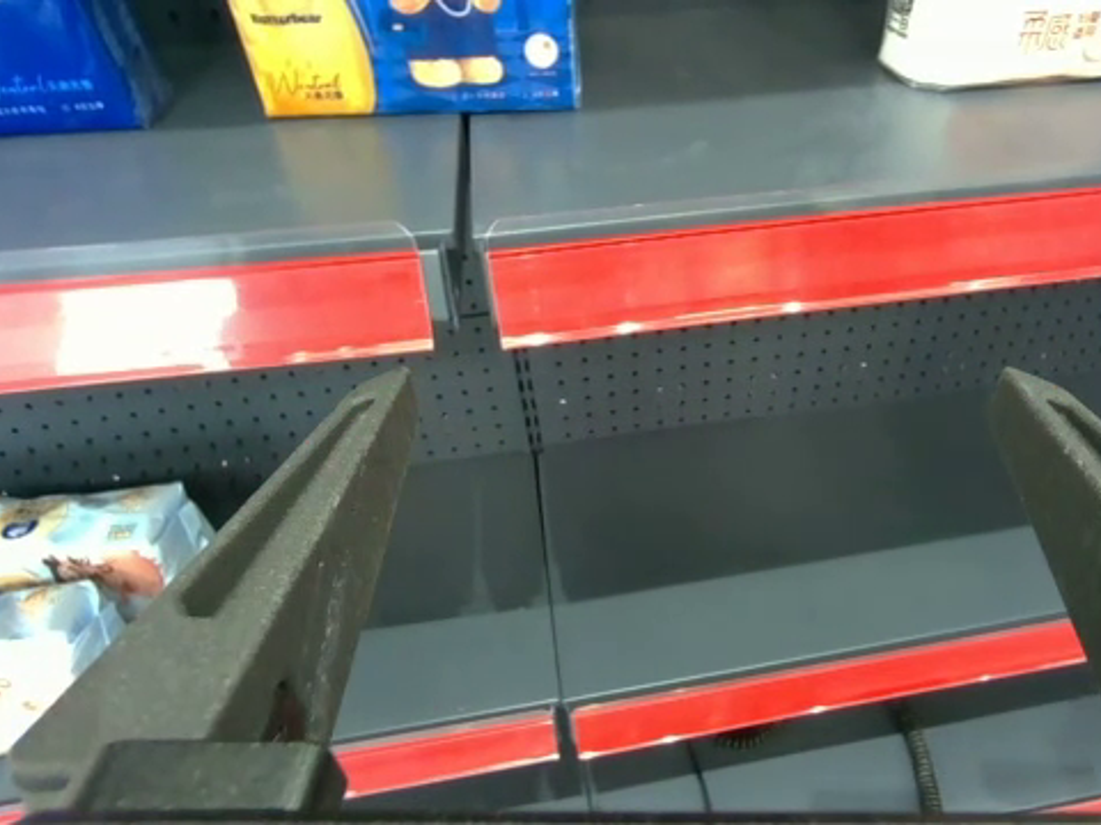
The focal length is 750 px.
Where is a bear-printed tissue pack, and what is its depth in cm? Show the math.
Position in the image: (349, 56)
Opposite edges: (248, 58), (574, 58)
Apparent size = 574 − 248 = 326 px
Real size ≈ 15.7 cm
Distance = focal length × real size ÷ apparent size = 750 × 15.7 ÷ 326 = 36.1 cm
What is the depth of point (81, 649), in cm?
55.2
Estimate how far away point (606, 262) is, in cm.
29.7
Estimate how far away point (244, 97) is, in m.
0.409
